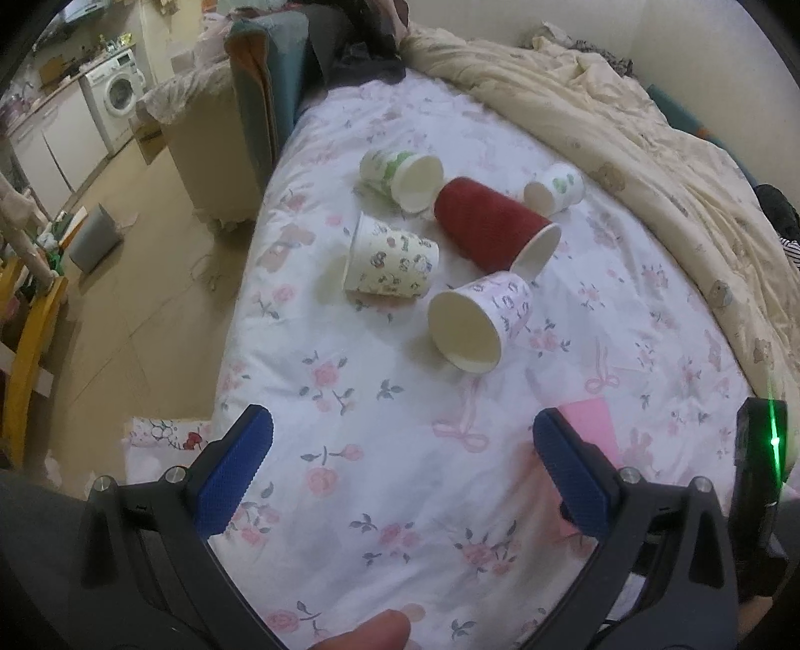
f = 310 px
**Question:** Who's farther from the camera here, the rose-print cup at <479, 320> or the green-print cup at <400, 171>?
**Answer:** The green-print cup

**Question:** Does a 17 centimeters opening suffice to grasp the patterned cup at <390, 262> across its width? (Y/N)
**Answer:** Y

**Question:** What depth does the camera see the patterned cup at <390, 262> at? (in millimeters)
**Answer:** ~237 millimeters

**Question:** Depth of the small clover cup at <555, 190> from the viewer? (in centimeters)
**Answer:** ~33.9 centimeters

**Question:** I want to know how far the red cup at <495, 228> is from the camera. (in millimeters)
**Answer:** ~262 millimeters

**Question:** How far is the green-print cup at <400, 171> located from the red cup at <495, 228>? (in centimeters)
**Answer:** ~11.8 centimeters

